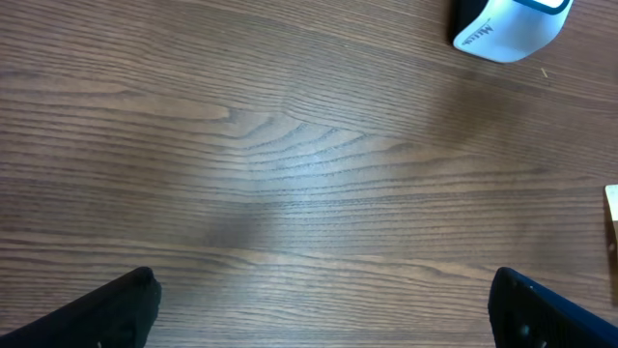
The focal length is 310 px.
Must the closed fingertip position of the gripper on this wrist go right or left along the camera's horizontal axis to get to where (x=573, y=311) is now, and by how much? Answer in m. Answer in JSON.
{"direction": "right", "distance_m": 0.054}

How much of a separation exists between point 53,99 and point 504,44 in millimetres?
416

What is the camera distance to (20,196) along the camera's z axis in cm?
23.8

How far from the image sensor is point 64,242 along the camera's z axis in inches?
9.62

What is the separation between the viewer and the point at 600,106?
1.298 ft

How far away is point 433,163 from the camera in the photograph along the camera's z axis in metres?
0.331

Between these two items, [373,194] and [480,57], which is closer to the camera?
[373,194]

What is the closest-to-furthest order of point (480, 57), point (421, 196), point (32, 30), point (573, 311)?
point (573, 311) → point (32, 30) → point (421, 196) → point (480, 57)

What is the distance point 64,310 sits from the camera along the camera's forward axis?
0.067 meters

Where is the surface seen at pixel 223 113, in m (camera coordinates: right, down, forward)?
(-0.077, -0.055, 0.278)

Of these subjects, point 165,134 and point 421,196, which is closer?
point 165,134

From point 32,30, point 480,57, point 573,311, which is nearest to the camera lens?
point 573,311

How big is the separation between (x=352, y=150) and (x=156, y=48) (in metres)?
0.196

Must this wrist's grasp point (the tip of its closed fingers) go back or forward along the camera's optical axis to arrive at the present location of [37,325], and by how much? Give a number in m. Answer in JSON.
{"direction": "back", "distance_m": 0.034}

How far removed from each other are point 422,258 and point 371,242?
0.201ft

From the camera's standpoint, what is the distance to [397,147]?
32.0 centimetres

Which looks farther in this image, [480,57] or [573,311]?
[480,57]

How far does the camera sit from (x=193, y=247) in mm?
268

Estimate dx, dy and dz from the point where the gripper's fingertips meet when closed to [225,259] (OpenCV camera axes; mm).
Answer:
(-74, 40, 180)

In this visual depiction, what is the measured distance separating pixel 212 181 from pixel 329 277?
0.462ft

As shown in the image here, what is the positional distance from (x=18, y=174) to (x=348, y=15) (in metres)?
0.313

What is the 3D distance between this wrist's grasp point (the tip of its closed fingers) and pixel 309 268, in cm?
20.6

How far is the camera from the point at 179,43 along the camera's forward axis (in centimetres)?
27.0

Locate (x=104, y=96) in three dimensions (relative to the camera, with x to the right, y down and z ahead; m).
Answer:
(-0.169, -0.065, 0.254)

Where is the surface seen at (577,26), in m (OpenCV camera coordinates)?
(0.334, -0.186, 0.389)

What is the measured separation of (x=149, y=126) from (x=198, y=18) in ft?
0.341

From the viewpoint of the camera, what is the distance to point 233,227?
0.277 metres
